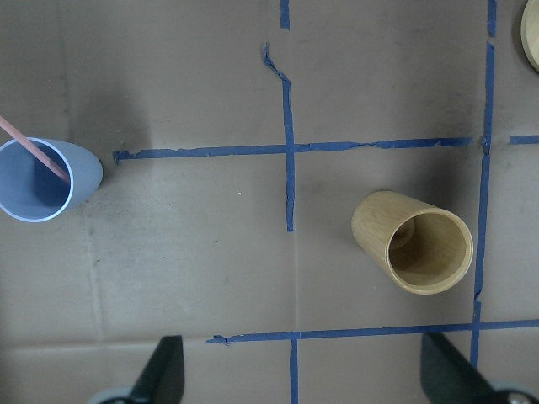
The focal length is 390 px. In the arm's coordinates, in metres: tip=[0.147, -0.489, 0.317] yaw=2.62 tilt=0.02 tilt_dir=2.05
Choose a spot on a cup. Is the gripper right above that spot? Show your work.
Cup: pixel (42, 181)
Where the gripper would land: (277, 222)
Error right in the image ≈ -0.256 m
Error up in the image ≈ 0.057 m
Image right, in the arm's axes = (cos(yaw), sin(yaw)) = (cos(2.62), sin(2.62)) = (-0.867, 0.498)
Image up, in the arm's axes = (-sin(yaw), cos(yaw)) = (-0.498, -0.867)
Move = error right × image right + error up × image up = -0.256 × (-0.867, 0.498) + 0.057 × (-0.498, -0.867) = (0.194, -0.177) m
New position = tip + move = (0.147, -0.489) + (0.194, -0.177) = (0.341, -0.666) m
Length of the move = √(0.194² + (-0.177)²) = 0.263 m
Lined up (within 0.02 m)? 0.263 ≥ 0.02, so no
